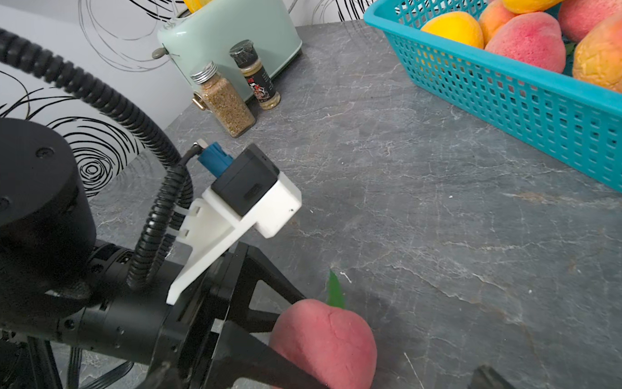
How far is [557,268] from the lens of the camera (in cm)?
21.7

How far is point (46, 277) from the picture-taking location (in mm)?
153

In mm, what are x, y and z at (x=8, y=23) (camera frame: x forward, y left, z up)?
(537, 527, 280)

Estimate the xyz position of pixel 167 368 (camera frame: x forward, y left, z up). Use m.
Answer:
(0.090, 0.040, -0.045)

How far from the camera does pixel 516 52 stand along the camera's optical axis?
0.873 ft

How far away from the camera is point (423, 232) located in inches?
10.98

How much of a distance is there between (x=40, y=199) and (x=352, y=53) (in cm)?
51.2

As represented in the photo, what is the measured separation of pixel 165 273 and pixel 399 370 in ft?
0.571

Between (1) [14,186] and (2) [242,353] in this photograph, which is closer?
(1) [14,186]

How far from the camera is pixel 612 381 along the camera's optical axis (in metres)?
0.175

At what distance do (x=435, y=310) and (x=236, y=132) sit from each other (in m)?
0.408

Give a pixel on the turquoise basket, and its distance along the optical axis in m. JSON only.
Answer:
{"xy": [534, 106], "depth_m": 0.226}

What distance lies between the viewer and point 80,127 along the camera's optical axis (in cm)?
64.7

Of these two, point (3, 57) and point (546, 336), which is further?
point (546, 336)

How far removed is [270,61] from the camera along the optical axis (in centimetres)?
56.2

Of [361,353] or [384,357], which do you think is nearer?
[361,353]

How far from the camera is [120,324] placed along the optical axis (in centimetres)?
17.5

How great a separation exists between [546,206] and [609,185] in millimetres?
44
